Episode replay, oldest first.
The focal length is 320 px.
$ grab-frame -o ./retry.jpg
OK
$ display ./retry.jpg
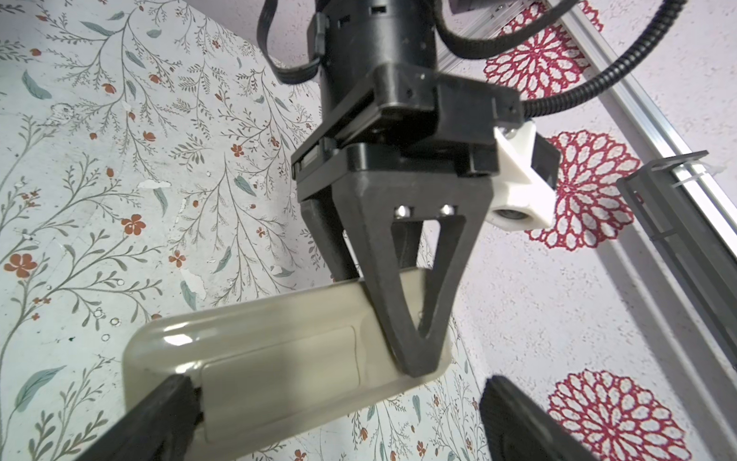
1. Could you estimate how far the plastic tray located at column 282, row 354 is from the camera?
roughly 110 mm
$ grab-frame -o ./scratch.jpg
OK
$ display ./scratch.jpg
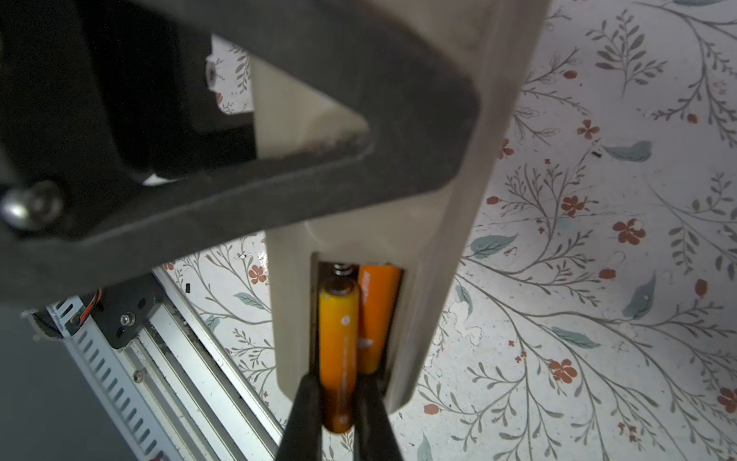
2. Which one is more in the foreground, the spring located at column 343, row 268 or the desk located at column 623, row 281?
the spring
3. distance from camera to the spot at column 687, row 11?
roughly 221 mm
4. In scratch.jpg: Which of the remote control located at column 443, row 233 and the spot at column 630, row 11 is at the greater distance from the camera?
the spot at column 630, row 11
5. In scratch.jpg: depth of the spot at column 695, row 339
roughly 218 mm
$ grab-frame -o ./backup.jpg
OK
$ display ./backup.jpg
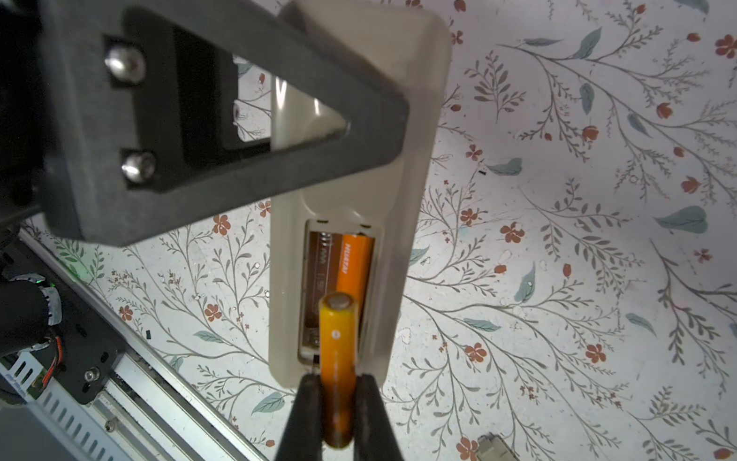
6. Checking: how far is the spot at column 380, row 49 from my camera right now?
roughly 76 mm
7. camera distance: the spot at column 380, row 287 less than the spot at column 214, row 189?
no
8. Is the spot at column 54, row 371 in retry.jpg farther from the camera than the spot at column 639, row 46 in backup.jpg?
no
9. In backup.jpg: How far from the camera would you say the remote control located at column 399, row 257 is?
roughly 105 mm
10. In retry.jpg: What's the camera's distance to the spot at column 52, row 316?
roughly 201 mm
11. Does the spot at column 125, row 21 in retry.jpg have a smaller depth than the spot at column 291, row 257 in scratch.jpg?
no
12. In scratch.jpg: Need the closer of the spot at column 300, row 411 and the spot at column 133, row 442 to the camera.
the spot at column 300, row 411
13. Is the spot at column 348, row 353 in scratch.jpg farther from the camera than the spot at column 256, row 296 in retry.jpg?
no
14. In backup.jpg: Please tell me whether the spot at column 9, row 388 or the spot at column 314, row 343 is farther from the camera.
the spot at column 9, row 388
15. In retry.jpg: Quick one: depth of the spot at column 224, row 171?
roughly 364 mm
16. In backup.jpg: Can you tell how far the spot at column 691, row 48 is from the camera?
roughly 258 mm
